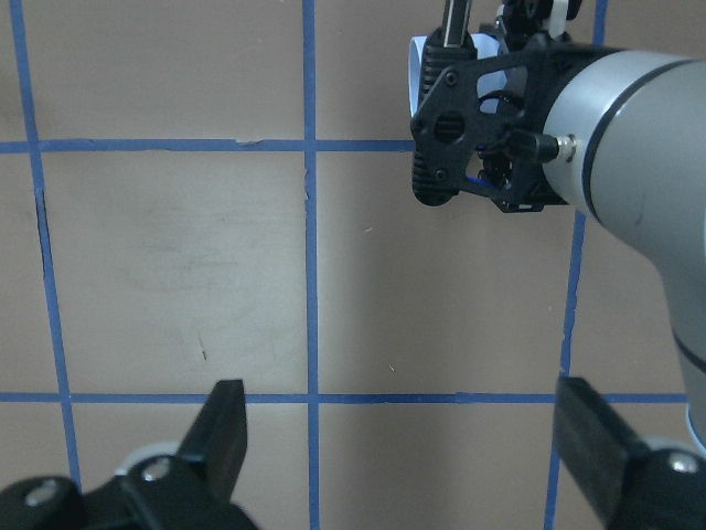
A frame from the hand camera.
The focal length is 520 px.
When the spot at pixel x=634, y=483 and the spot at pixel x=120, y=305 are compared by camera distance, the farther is the spot at pixel x=120, y=305.
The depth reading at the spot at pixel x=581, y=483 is 12.6 cm.
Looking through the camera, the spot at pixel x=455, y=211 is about 45.7 cm away.
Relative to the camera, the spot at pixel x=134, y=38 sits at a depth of 42.5 cm.
